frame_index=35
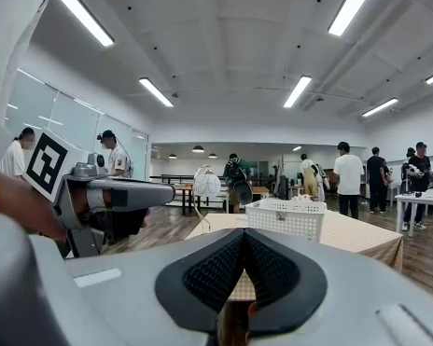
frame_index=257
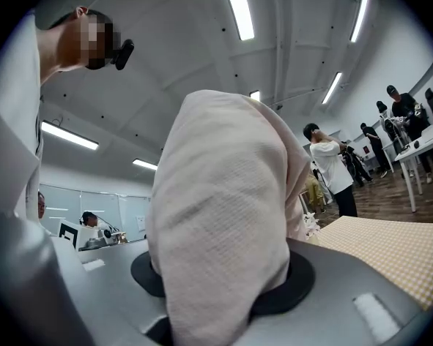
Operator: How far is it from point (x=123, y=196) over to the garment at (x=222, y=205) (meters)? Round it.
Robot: Approximately 3.9 m.
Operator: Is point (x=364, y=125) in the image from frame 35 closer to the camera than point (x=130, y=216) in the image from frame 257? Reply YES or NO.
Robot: NO.
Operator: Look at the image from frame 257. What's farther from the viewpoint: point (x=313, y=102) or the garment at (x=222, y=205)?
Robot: Point (x=313, y=102).
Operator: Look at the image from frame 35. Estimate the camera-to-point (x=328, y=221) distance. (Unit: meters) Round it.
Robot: Approximately 0.8 m.
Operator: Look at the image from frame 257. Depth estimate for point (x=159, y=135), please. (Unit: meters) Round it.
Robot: Approximately 3.0 m.
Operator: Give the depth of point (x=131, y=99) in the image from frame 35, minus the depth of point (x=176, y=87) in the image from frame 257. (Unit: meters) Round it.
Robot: 1.5 m.
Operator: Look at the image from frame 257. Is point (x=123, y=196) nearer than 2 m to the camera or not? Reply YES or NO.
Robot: NO.
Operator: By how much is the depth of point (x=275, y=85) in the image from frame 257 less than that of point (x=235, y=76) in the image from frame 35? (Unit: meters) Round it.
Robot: 0.9 m.
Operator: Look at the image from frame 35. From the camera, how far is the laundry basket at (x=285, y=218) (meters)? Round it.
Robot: Approximately 0.5 m.
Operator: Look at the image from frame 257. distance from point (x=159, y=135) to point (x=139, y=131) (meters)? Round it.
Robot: Approximately 0.6 m.
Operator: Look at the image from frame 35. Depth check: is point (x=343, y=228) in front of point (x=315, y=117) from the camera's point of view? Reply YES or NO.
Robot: YES.
